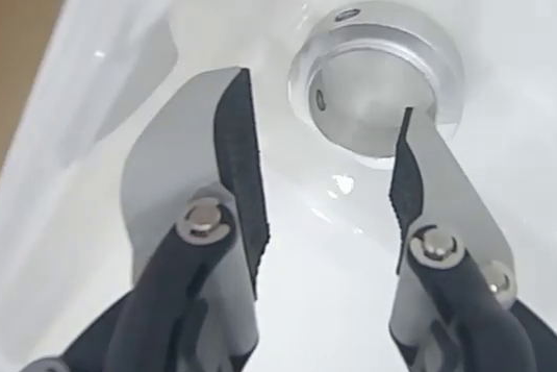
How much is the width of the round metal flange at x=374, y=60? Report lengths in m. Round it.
About 0.05 m across.
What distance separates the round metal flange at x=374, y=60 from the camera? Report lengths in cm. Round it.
The camera is 14 cm from the round metal flange at x=374, y=60.
